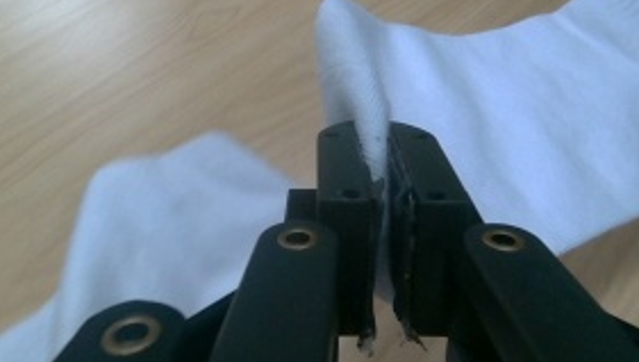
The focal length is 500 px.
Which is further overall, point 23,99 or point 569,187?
point 23,99

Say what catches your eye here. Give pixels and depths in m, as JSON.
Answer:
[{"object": "table", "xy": [62, 30], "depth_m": 0.245}]

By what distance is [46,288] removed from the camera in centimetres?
18.1

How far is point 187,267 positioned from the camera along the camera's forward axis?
174mm

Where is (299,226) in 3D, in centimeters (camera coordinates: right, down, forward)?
(-0.3, 0.8, 8.3)

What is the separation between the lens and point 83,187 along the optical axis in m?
0.202

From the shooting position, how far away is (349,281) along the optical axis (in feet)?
0.284

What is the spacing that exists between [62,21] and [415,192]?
0.758 feet

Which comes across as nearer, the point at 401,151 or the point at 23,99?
the point at 401,151

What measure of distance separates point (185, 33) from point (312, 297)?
209 millimetres

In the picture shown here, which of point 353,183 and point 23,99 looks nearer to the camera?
point 353,183

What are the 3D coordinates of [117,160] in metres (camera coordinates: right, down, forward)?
(-0.084, -0.009, 0.208)

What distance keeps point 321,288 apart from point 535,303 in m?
0.028

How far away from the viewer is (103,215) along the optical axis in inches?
7.20

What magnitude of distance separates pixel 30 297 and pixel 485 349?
16.6 cm

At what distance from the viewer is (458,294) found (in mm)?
84

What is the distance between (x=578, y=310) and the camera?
61mm

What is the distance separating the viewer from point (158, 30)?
24.5 centimetres
